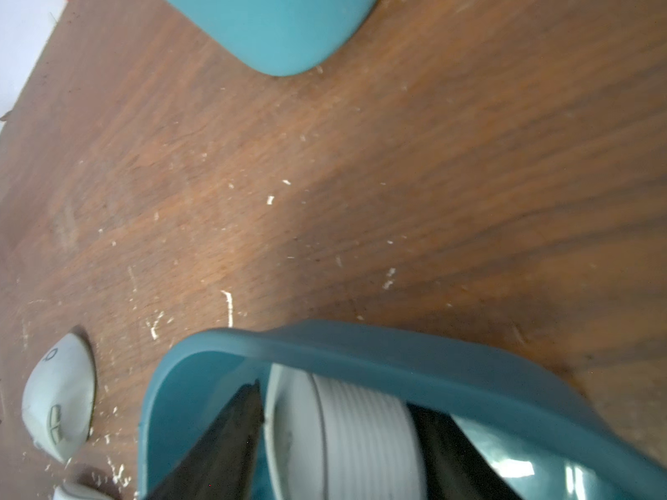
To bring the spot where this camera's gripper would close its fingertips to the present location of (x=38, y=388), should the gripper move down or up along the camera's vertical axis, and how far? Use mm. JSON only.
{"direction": "down", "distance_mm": 62}

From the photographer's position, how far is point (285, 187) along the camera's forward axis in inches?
5.83

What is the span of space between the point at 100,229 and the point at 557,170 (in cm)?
32.1

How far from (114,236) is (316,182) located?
20.4 centimetres

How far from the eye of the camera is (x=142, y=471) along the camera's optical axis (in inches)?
4.02

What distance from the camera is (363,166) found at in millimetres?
127

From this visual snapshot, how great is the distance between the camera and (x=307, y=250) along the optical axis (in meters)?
0.143

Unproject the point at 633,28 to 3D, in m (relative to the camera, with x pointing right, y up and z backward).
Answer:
(0.091, 0.063, -0.085)

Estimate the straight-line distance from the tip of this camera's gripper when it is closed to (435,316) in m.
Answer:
0.052

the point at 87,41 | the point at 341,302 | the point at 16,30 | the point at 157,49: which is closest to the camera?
the point at 341,302

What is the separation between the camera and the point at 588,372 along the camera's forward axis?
0.093 m

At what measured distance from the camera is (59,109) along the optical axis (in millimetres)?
281

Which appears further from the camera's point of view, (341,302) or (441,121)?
(341,302)

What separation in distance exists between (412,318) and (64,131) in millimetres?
372

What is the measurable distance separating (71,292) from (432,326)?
34.4 cm

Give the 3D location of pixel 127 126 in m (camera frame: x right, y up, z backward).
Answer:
(-0.166, 0.093, -0.221)

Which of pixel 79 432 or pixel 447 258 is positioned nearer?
pixel 447 258

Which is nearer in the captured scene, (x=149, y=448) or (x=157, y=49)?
(x=149, y=448)

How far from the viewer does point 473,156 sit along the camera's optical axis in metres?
0.106

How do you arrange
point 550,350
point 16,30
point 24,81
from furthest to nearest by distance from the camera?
point 24,81, point 16,30, point 550,350

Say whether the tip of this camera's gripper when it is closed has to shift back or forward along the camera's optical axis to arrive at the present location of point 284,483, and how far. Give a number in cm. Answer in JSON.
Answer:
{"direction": "back", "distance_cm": 2.1}

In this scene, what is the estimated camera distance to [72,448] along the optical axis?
25.6 centimetres

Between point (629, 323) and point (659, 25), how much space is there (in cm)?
8.3

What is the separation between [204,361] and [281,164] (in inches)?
3.77

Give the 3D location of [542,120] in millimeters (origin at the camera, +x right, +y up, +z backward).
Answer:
(72, 41, -96)

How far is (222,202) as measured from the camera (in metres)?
0.171

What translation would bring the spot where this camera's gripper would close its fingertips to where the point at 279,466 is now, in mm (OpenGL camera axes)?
(-14, -6, 19)
